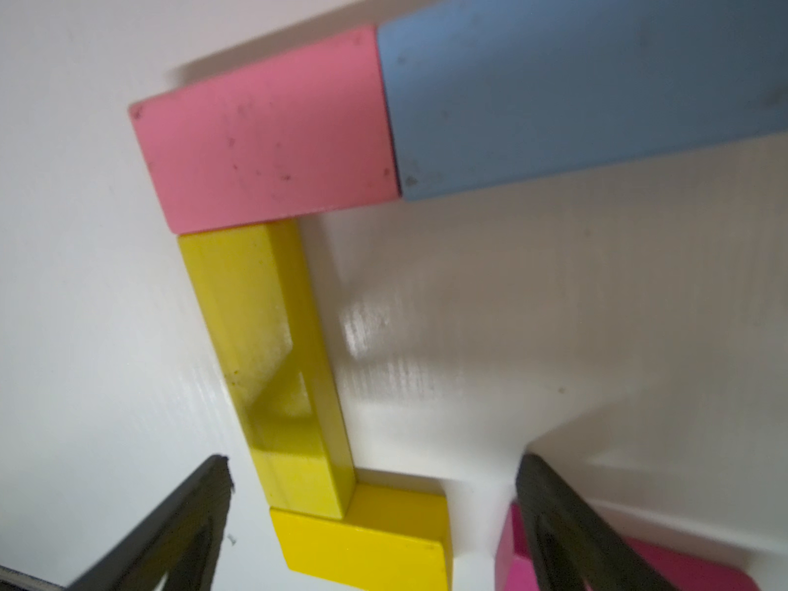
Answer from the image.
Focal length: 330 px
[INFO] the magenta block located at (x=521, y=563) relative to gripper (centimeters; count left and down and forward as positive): [-4, 1, -1]
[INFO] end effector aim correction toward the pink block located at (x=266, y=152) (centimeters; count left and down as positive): [2, -8]
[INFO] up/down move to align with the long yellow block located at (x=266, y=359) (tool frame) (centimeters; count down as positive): -3
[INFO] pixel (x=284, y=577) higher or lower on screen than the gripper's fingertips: lower
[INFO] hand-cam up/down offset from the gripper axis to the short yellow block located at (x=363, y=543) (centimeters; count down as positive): 3
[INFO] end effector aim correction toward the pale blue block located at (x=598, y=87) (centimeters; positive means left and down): [-4, -9]
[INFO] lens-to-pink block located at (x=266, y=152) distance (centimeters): 7
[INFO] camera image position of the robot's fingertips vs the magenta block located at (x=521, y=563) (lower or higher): higher
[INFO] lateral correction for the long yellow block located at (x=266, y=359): left
